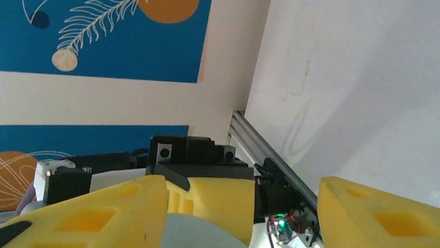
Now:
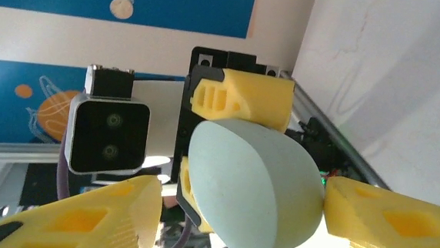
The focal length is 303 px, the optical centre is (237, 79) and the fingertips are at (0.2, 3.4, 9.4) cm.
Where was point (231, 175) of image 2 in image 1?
out of view
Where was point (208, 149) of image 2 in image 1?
out of view
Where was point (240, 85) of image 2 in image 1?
[206, 200]
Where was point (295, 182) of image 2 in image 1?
out of view
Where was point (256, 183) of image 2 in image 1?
out of view
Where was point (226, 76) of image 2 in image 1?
[191, 187]
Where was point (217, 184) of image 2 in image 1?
out of view
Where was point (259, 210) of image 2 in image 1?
out of view
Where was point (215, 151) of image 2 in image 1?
out of view
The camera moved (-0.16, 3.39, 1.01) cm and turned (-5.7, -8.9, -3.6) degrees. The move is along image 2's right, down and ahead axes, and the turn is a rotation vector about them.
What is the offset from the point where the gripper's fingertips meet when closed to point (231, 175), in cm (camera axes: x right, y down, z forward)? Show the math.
Match in image 1: out of view, so can't triangulate
Estimated depth ≈ 9.5 cm
Right of the camera = (x − centre x) × depth ÷ focal length = (231 − 237) × 9.5 ÷ 303 = -0.2 cm
Down from the camera = (y − centre y) × depth ÷ focal length = (175 − 79) × 9.5 ÷ 303 = 3.0 cm
From the fingertips = (right, down, depth) − fingertips = (-0.2, 3.0, 9.5) − (0.2, 3.4, 9.4) = (-0.4, -0.4, 0.1) cm
Between the fingers? yes
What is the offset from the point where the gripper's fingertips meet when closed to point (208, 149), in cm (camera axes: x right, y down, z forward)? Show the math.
Match in image 1: out of view, so can't triangulate
Estimated depth ≈ 10.9 cm
Right of the camera = (x − centre x) × depth ÷ focal length = (208 − 237) × 10.9 ÷ 303 = -1.0 cm
Down from the camera = (y − centre y) × depth ÷ focal length = (149 − 79) × 10.9 ÷ 303 = 2.5 cm
From the fingertips = (right, down, depth) − fingertips = (-1.0, 2.5, 10.9) − (0.2, 3.4, 9.4) = (-1.2, -0.9, 1.5) cm
Between the fingers? no
